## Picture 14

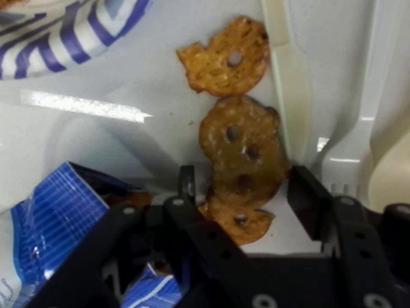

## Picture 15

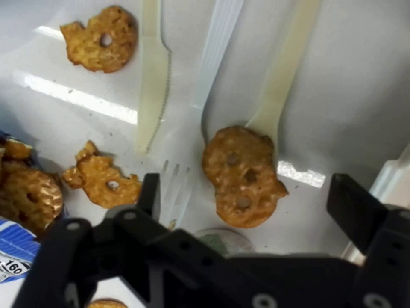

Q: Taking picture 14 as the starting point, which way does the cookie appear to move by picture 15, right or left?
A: left
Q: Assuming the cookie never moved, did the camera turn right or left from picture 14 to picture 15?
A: right
